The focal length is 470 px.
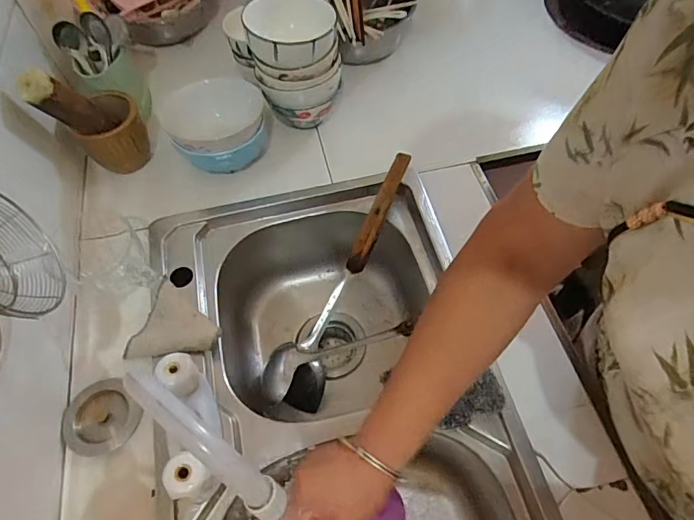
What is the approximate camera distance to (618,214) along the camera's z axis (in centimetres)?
30.3

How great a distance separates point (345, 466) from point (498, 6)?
1.063m

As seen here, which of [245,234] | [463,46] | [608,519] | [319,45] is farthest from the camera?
[463,46]

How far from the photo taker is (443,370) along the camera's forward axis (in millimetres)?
399

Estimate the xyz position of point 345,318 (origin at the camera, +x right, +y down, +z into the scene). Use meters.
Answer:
(-0.003, 0.097, 0.770)

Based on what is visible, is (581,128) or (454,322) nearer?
(581,128)

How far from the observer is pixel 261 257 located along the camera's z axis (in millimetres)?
773

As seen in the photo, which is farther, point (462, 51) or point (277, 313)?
point (462, 51)

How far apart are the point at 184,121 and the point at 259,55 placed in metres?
0.158

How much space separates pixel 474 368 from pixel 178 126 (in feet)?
1.840

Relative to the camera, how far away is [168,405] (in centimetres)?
29.2

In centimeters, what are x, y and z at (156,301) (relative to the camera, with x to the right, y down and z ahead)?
(-24.4, 5.3, 59.8)

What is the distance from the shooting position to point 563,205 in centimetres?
32.2

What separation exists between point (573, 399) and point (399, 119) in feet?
2.408

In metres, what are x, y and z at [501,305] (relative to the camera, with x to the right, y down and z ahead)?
(0.130, 0.038, 0.393)

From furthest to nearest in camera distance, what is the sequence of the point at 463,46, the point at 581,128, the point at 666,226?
1. the point at 463,46
2. the point at 581,128
3. the point at 666,226

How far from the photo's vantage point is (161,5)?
33.75 inches

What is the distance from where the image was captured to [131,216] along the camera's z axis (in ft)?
2.247

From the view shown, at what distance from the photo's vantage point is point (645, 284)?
0.271m

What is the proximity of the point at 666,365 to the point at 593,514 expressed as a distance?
28.8 centimetres

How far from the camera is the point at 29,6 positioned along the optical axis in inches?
25.75

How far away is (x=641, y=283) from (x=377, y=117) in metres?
0.836

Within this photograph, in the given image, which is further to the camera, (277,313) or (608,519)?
(277,313)
